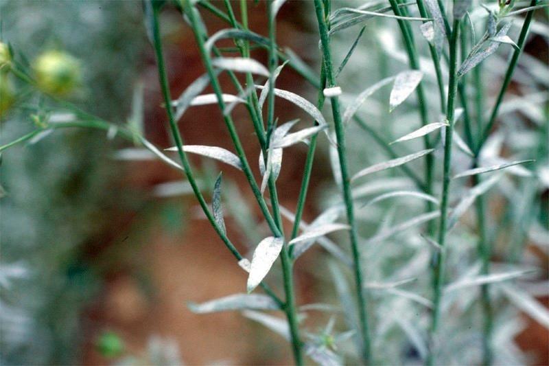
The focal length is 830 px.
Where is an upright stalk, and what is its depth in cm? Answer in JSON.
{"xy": [446, 187], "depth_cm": 20.3}
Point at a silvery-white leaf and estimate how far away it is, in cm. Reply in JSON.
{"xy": [236, 303], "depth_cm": 21.7}
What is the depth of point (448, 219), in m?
0.22
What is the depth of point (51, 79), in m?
0.25
